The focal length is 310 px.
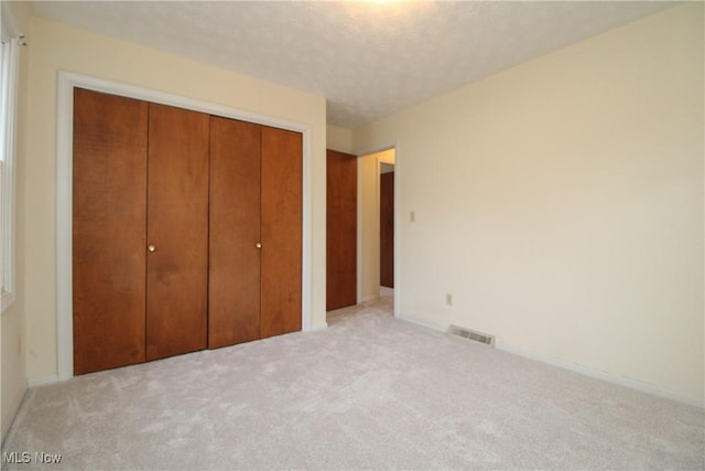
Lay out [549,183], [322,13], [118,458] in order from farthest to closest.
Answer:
[549,183] → [322,13] → [118,458]

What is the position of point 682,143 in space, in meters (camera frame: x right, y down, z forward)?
(2.03, -0.56, 1.94)

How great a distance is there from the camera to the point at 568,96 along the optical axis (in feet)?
7.84

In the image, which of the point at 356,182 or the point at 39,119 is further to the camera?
the point at 356,182

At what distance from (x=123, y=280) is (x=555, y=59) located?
3720mm

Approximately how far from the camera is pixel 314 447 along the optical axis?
4.99 ft

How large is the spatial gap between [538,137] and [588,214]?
0.73m

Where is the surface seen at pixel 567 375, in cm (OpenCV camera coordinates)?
(158, 103, 231)

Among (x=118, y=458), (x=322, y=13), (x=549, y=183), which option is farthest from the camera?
(x=549, y=183)

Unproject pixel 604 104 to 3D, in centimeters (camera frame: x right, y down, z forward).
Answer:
(178, -93, 222)

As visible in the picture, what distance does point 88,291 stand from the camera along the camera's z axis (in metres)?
2.26

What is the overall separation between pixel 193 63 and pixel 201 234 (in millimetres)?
1420

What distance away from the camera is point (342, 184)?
422 cm

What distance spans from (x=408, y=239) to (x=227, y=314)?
2.09 metres

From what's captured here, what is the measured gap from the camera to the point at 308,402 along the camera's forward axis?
6.27 feet

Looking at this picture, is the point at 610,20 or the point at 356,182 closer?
the point at 610,20

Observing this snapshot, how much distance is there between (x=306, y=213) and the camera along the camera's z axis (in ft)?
10.7

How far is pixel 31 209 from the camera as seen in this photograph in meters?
2.06

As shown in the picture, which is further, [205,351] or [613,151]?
[205,351]

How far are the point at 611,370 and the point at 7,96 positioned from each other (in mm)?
4127

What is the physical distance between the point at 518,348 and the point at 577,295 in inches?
26.9

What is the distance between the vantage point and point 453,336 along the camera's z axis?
310 cm

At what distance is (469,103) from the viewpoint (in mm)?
3049
